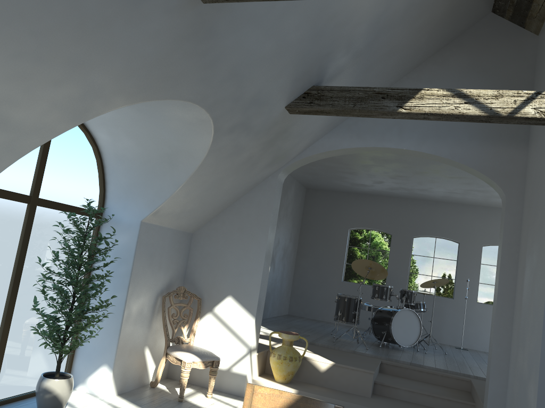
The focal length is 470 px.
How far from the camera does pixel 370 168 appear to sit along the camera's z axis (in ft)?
26.6

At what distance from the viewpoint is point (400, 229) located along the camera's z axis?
10301mm

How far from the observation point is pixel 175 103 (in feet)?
12.5

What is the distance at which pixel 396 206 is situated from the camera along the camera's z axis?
34.2ft

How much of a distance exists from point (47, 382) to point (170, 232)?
203 centimetres

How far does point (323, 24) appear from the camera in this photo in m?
3.79

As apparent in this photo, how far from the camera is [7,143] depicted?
301 centimetres

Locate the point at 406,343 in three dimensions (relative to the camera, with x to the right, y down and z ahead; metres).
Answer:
(2.20, 2.29, 7.75)

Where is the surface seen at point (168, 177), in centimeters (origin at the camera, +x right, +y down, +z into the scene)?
(-106, -27, 482)

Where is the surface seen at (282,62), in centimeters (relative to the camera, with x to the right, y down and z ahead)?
(9, -118, 393)

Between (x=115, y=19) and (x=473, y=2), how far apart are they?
12.8ft

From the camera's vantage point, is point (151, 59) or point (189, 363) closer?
point (151, 59)

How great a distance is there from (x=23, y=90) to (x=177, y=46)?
0.97 m

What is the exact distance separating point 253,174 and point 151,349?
92.1 inches

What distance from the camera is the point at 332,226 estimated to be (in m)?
10.8

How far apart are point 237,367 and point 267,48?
3716mm

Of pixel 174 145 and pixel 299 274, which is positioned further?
pixel 299 274

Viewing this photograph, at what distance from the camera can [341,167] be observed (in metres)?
8.36

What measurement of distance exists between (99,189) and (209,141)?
1515mm

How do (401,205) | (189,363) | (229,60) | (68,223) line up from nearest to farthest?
(229,60), (68,223), (189,363), (401,205)

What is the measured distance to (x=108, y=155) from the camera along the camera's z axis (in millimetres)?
4966

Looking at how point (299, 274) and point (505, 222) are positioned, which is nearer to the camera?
point (505, 222)

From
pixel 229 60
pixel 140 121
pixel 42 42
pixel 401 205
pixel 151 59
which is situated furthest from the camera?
pixel 401 205
